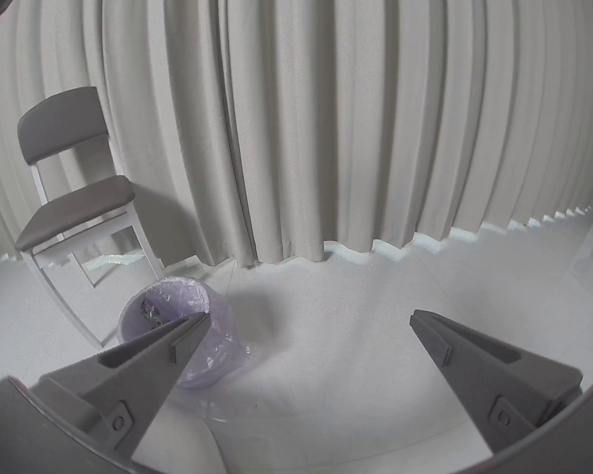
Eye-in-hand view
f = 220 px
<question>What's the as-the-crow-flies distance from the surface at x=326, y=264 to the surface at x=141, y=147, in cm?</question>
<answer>about 82.9 cm</answer>
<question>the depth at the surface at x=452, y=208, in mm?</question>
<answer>about 775 mm</answer>
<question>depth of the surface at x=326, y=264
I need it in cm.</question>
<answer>about 90.0 cm</answer>
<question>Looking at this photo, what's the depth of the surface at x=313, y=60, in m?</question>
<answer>about 0.474 m</answer>
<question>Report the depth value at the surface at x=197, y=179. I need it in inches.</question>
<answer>about 27.0 in</answer>
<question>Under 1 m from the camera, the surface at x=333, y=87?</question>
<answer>yes</answer>
